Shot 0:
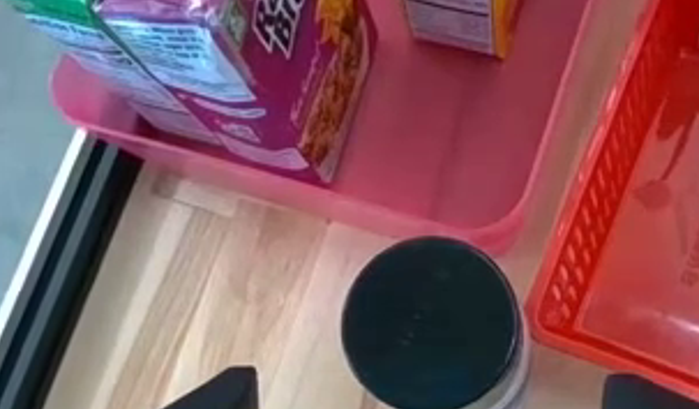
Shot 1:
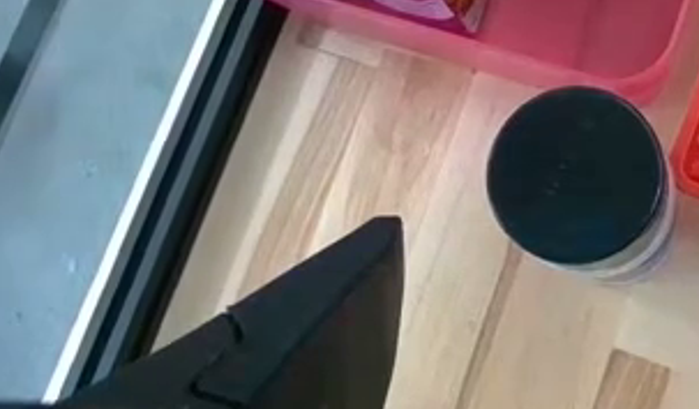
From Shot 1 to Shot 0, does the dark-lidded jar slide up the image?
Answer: no
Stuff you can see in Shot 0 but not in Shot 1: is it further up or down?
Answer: up
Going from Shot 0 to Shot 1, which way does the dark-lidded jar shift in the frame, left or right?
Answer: right
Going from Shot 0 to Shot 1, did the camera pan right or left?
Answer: left
